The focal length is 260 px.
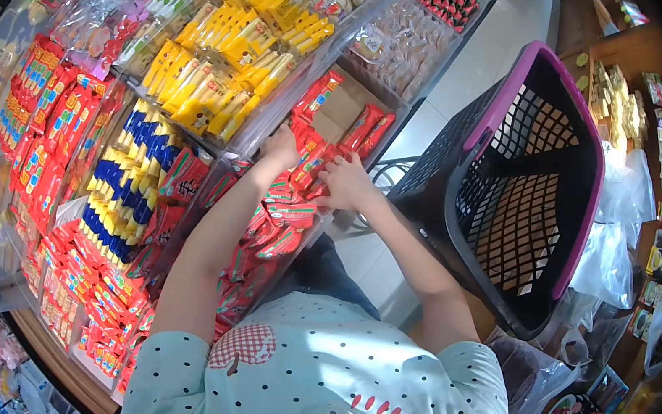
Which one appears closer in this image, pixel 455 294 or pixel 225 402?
pixel 225 402

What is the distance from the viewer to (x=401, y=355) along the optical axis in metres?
0.225

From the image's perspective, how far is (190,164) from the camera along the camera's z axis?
1.122 ft

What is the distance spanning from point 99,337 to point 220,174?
0.716m

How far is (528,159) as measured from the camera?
67.0 centimetres

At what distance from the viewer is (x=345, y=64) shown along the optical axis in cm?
53.5

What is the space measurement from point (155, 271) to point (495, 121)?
600 millimetres

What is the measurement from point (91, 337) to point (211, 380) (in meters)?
0.786

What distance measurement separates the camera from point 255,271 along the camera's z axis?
0.471 meters

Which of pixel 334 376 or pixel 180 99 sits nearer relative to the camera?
pixel 334 376

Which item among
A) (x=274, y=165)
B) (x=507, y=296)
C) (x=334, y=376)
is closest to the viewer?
(x=334, y=376)

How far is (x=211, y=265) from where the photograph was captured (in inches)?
11.55

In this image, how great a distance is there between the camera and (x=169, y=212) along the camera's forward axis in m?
0.349

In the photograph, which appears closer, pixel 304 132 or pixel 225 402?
pixel 225 402

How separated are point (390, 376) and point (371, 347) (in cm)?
3.6

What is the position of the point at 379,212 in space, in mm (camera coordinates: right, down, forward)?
(76, 8, 401)

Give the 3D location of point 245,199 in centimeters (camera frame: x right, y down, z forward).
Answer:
(-11.9, -1.0, 34.9)

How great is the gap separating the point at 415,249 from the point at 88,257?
0.711 metres

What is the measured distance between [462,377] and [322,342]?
14.8 centimetres

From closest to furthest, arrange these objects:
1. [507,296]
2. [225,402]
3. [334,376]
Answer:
[225,402] → [334,376] → [507,296]

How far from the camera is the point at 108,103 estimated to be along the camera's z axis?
27.7cm

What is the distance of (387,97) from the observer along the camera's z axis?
546 mm

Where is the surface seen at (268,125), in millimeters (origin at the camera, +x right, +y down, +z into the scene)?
(-127, -168, 504)
